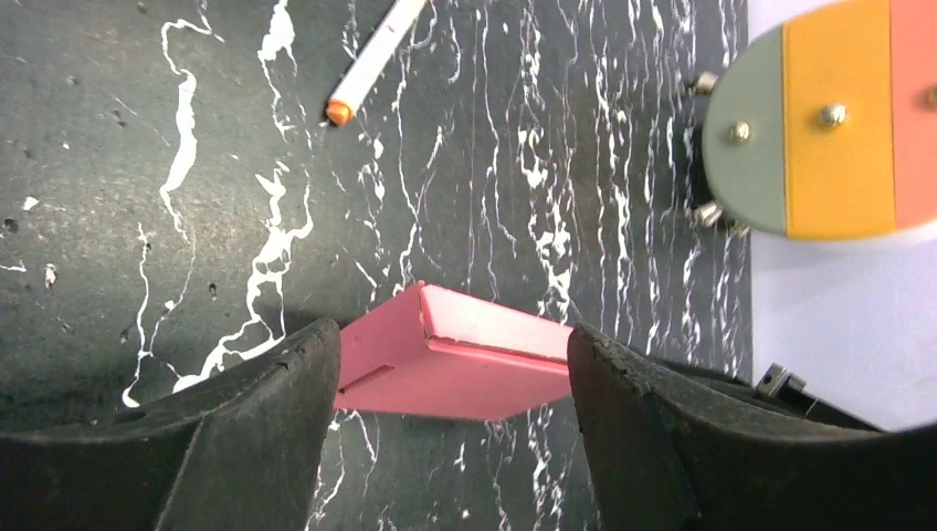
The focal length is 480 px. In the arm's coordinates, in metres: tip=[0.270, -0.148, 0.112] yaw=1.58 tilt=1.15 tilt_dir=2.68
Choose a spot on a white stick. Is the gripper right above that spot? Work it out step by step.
White stick: pixel (349, 94)
Where the gripper would land: (353, 321)
Offset right in the image ≈ 0.015 m
Offset up in the image ≈ 0.106 m
Image right, in the arm's axes = (cos(yaw), sin(yaw)) = (cos(1.58), sin(1.58)) = (-0.009, 1.000)
Image up, in the arm's axes = (-sin(yaw), cos(yaw)) = (-1.000, -0.009)
Move = offset right × image right + offset up × image up = 0.015 × (-0.009, 1.000) + 0.106 × (-1.000, -0.009) = (-0.106, 0.014) m
Goal = tip + move = (0.270, -0.148) + (-0.106, 0.014) = (0.164, -0.134) m
Length of the move = √((-0.106)² + 0.014²) = 0.107 m
Lined up (within 0.02 m)? 0.107 ≥ 0.02, so no
